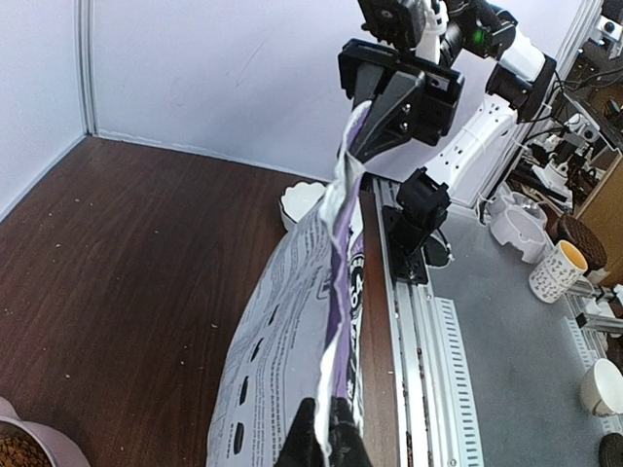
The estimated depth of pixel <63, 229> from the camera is 0.433 metres.
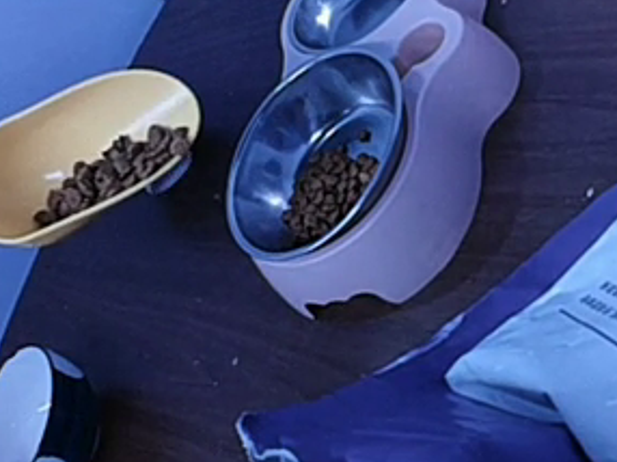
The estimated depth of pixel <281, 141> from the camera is 0.480 metres.
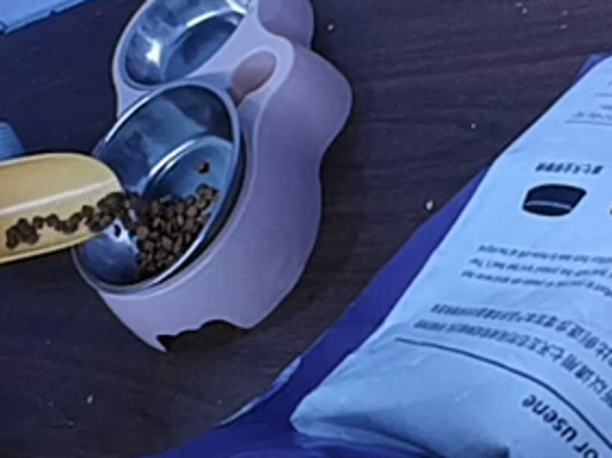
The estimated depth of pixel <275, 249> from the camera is 0.410 metres.
